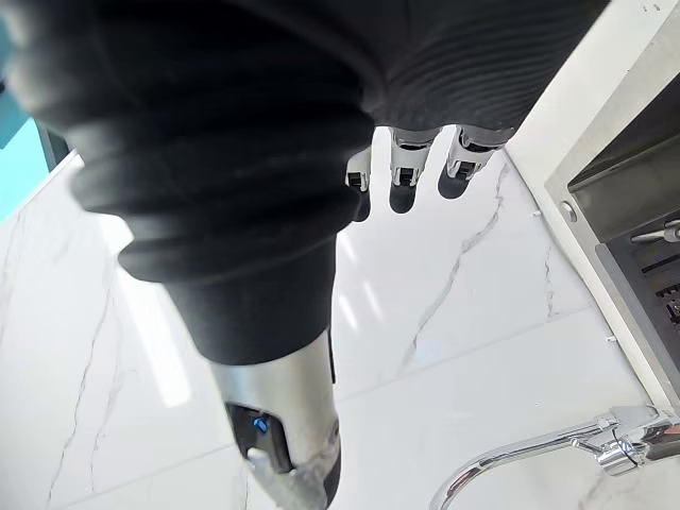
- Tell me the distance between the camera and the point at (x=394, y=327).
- 0.442 meters
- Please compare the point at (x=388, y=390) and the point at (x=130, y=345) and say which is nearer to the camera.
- the point at (x=388, y=390)
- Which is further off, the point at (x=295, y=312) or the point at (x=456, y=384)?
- the point at (x=456, y=384)
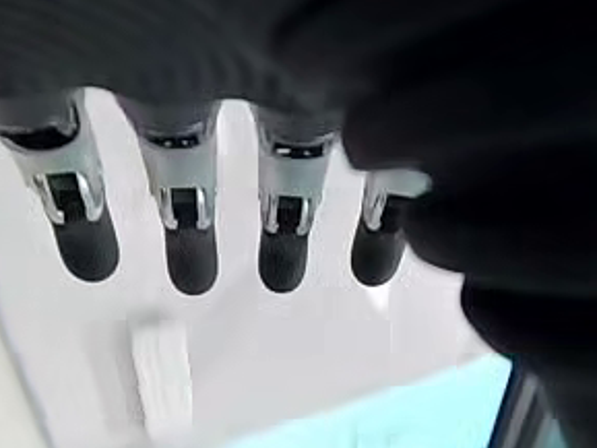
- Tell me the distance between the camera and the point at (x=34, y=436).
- 0.791 meters
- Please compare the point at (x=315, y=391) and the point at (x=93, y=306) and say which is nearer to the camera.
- the point at (x=93, y=306)
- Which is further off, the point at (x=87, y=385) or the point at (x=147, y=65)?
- the point at (x=87, y=385)
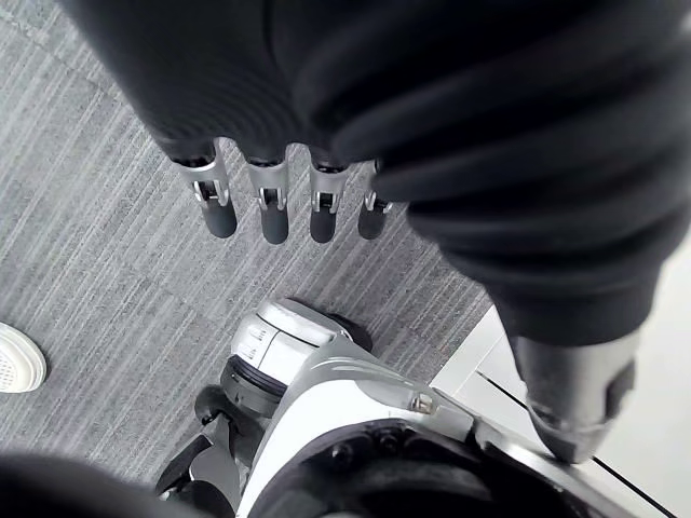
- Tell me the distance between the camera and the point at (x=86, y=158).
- 0.558 meters
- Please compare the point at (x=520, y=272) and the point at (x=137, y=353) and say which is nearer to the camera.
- the point at (x=520, y=272)
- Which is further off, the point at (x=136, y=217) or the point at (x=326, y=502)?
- the point at (x=136, y=217)
